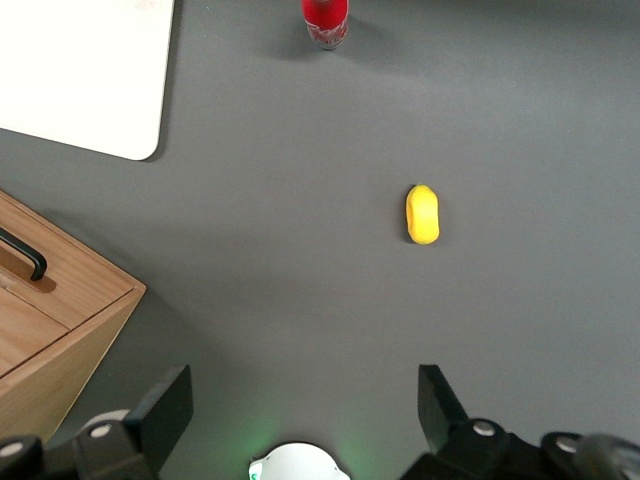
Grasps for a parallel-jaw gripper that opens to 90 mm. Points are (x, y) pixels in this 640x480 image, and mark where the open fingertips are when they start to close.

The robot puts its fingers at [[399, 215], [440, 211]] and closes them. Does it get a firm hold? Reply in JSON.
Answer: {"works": true}

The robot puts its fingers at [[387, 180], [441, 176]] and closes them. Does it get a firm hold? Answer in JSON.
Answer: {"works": false, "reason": "misses"}

